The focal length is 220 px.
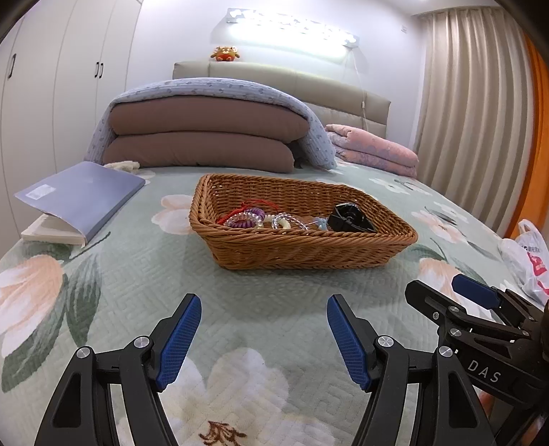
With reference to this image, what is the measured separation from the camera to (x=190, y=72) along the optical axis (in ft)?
4.381

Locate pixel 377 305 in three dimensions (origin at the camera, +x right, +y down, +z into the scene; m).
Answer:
(0.118, 0.091, 0.219)

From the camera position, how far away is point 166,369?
5.9cm

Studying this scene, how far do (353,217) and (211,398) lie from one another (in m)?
0.293

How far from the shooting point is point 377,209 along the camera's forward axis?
0.345 metres

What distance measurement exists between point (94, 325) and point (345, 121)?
1989 mm

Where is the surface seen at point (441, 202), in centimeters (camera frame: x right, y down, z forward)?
(83.5, -11.7, 87.3)

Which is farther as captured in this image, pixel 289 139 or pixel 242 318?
pixel 289 139

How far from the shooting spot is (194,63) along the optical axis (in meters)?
1.326

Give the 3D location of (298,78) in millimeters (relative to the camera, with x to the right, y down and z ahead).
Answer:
(201, -1165, 1493)

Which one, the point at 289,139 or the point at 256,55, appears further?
the point at 256,55

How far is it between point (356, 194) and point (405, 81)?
232.9 centimetres

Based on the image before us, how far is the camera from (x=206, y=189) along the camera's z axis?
0.272 m

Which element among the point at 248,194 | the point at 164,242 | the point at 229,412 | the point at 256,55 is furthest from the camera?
the point at 256,55

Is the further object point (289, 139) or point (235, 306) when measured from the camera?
point (289, 139)

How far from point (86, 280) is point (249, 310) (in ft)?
0.617

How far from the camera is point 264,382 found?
0.130 m

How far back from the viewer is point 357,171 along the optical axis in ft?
3.301

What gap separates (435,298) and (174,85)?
0.725 meters

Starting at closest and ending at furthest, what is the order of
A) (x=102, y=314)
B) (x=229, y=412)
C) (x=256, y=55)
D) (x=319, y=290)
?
(x=229, y=412) → (x=102, y=314) → (x=319, y=290) → (x=256, y=55)

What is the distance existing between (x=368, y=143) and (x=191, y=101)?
1.069m

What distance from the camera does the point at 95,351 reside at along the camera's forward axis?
0.365 feet

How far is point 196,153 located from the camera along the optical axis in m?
0.600
